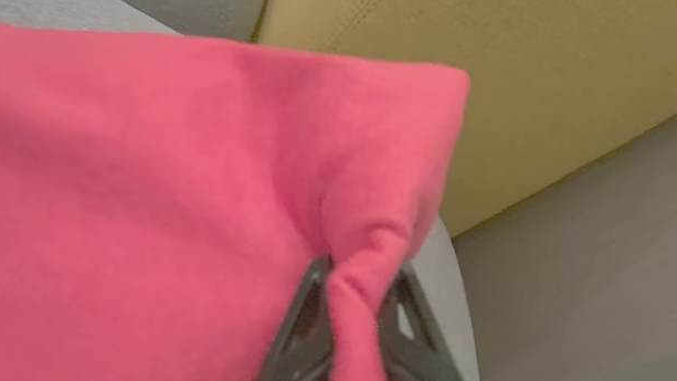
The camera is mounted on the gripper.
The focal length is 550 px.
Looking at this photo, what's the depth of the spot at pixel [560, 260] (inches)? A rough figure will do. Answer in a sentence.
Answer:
The spot at pixel [560, 260] lies at roughly 20in from the camera.
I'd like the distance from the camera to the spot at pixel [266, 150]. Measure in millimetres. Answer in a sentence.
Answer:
The camera is separated from the spot at pixel [266, 150] by 123mm.
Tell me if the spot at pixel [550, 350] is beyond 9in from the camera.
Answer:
Yes.
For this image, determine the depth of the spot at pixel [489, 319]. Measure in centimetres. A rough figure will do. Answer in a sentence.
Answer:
The camera is separated from the spot at pixel [489, 319] by 54cm.
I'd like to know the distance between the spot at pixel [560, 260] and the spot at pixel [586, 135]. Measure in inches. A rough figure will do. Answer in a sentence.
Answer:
The direct distance between the spot at pixel [560, 260] and the spot at pixel [586, 135] works out to 5in.
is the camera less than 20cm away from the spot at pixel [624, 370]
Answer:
No.
